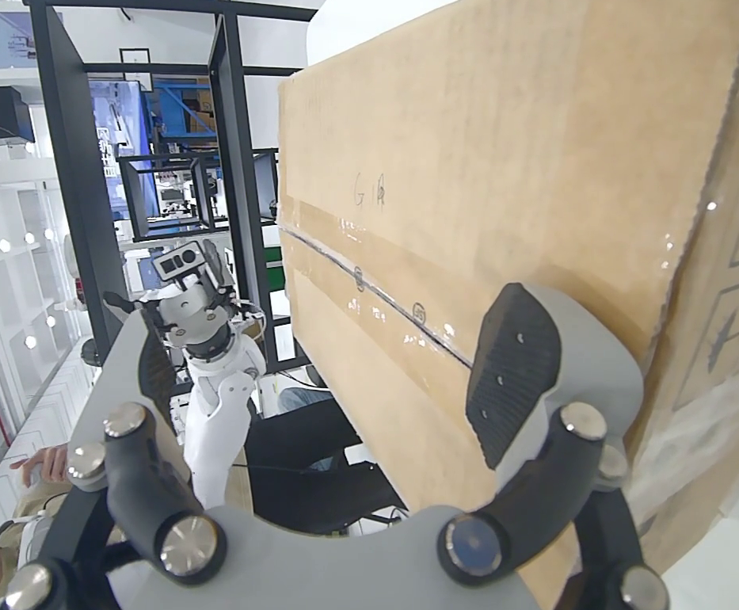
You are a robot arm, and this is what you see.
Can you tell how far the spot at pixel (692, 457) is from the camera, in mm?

122 millimetres

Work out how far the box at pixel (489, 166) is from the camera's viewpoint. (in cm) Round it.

11 centimetres

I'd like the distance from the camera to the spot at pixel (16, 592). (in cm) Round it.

6 centimetres

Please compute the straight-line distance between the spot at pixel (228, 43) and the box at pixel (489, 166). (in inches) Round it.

32 inches

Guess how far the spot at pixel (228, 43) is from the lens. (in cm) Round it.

68 centimetres

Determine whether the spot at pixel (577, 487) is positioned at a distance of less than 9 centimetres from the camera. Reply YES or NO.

YES

